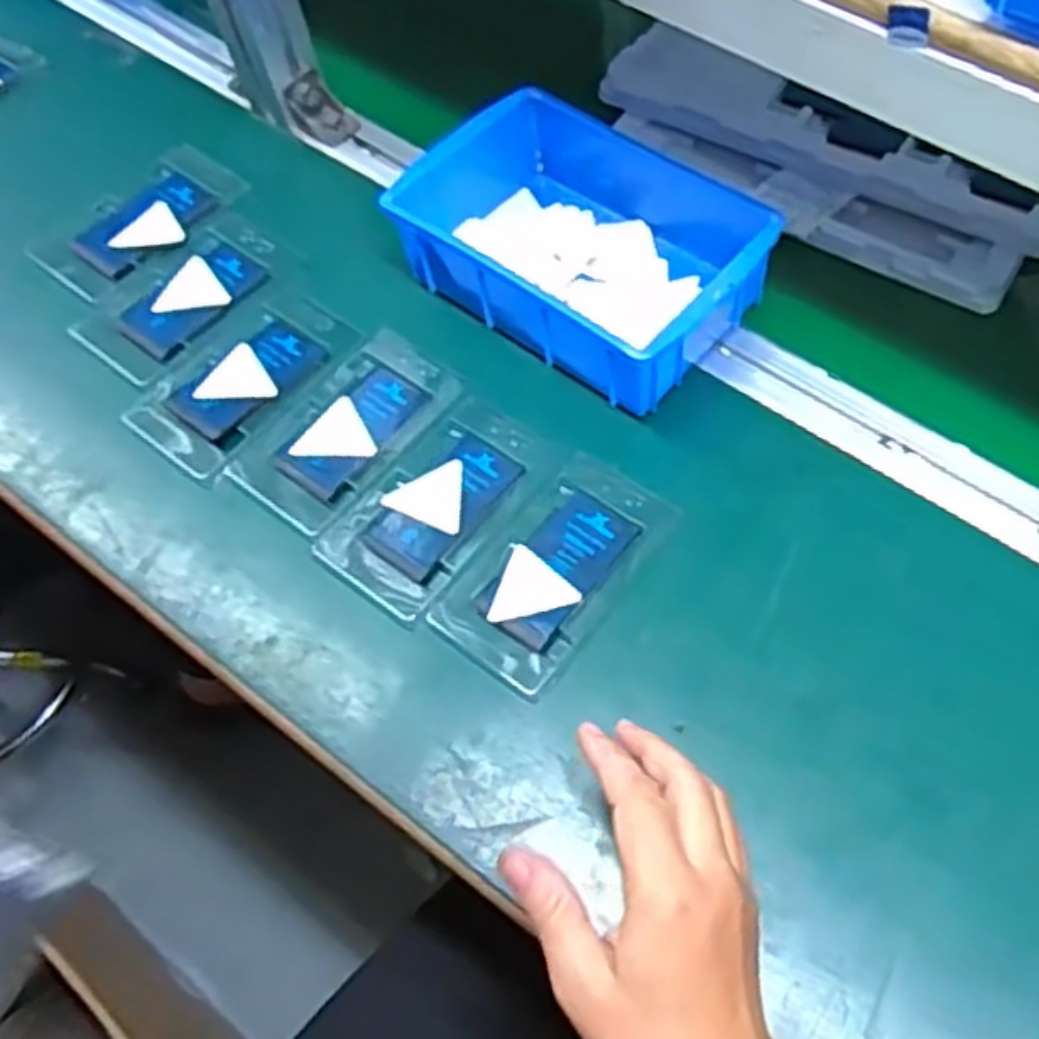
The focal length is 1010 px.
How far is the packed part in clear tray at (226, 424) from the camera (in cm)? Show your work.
Endpoints: (161, 455), (322, 308)
True size ~ 12.9 cm
Size in the image = sqrt((322 - 161)**2 + (455 - 308)**2) = 218 px
Distance = focal length * true size / size in the image = 1010 * 12.9 / 218 = 59.8 cm
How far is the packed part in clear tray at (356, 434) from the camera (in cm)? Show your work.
Endpoints: (264, 507), (420, 354)
True size ~ 12.5 cm
Size in the image = sqrt((420 - 264)**2 + (507 - 354)**2) = 219 px
Distance = focal length * true size / size in the image = 1010 * 12.5 / 219 = 57.6 cm
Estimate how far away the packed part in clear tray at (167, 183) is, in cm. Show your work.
Endpoints: (54, 279), (223, 166)
True size ~ 13.2 cm
Size in the image = sqrt((223 - 54)**2 + (279 - 166)**2) = 203 px
Distance = focal length * true size / size in the image = 1010 * 13.2 / 203 = 65.7 cm
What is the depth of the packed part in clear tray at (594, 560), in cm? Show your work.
Endpoints: (624, 475), (478, 664)
True size ~ 12.6 cm
Size in the image = sqrt((624 - 478)**2 + (664 - 475)**2) = 239 px
Distance = focal length * true size / size in the image = 1010 * 12.6 / 239 = 53.2 cm
